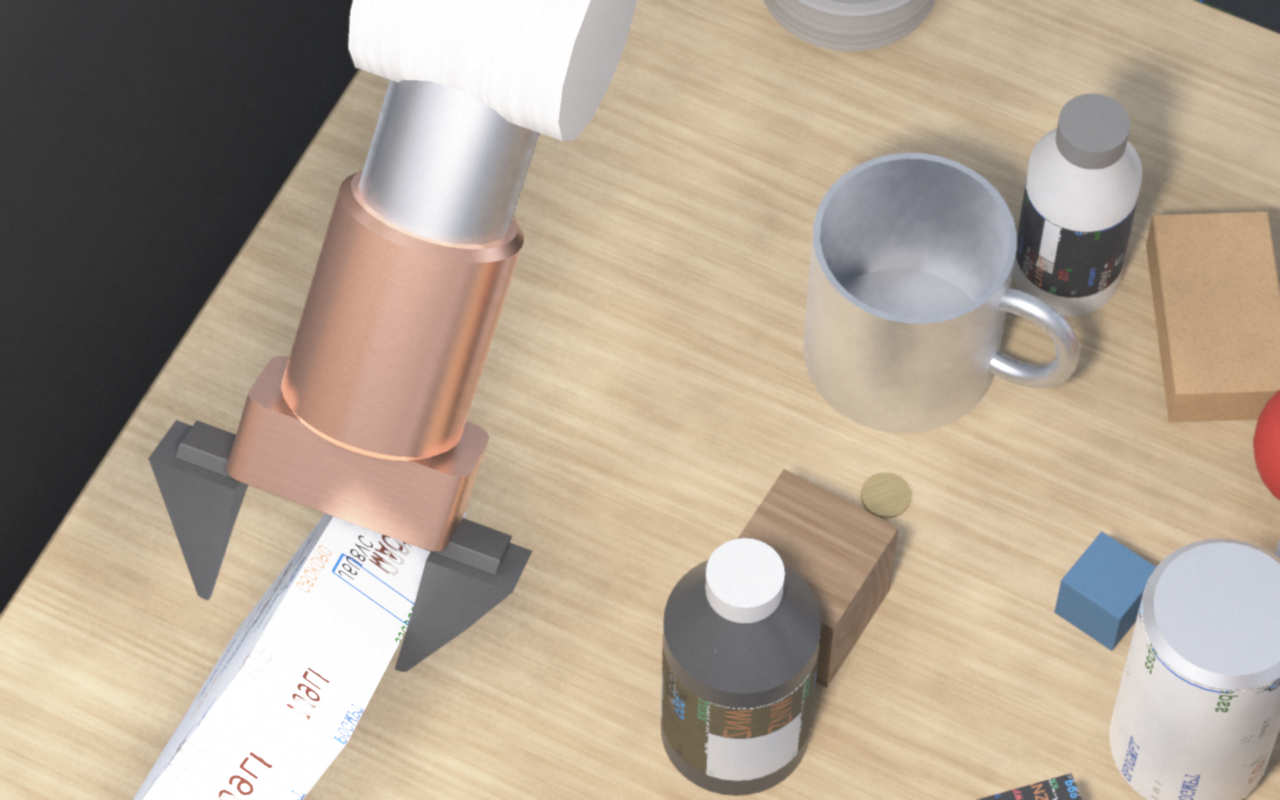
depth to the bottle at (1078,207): 5.4 ft
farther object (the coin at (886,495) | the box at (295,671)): The coin
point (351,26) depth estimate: 3.8 ft
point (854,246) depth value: 5.5 ft
